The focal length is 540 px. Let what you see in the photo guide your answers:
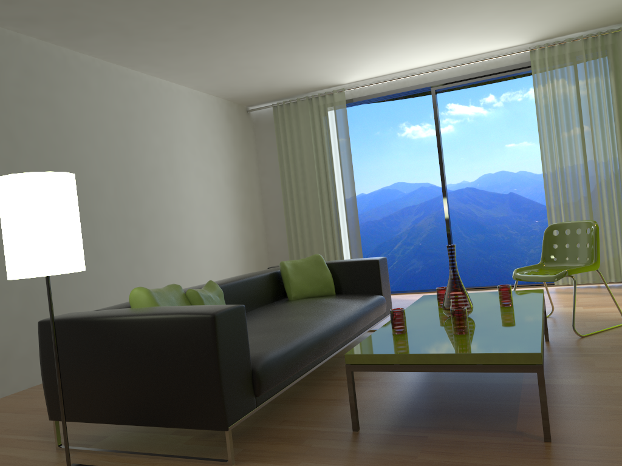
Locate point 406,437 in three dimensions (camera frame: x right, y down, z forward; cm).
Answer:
(40, 86, 227)

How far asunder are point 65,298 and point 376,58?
3.82 metres

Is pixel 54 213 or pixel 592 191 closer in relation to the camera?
pixel 54 213

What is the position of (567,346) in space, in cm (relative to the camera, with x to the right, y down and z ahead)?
(163, 72, 341)

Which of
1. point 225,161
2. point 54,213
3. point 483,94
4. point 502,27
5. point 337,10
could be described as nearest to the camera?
point 54,213

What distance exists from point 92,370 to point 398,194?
1068 cm

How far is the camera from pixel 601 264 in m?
5.60

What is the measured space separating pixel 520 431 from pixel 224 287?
2059 millimetres

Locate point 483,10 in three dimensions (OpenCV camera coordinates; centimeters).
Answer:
(150, -193, 467)

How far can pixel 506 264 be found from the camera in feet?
39.2

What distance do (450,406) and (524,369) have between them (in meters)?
0.58

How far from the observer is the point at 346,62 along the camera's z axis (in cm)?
573

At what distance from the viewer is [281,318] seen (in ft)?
11.2

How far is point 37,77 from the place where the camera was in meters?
4.19

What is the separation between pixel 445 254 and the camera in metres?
12.4

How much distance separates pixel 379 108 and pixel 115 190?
8.78 metres

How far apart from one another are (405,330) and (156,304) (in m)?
1.24

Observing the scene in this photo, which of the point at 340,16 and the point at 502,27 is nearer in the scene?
the point at 340,16

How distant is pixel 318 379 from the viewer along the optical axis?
328 centimetres

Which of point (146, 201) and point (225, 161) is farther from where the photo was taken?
point (225, 161)

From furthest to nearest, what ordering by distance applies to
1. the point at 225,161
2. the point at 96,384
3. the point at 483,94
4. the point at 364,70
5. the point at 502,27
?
the point at 483,94 → the point at 225,161 → the point at 364,70 → the point at 502,27 → the point at 96,384

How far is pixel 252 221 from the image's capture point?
702 centimetres

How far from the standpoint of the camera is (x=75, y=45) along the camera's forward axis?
4451mm
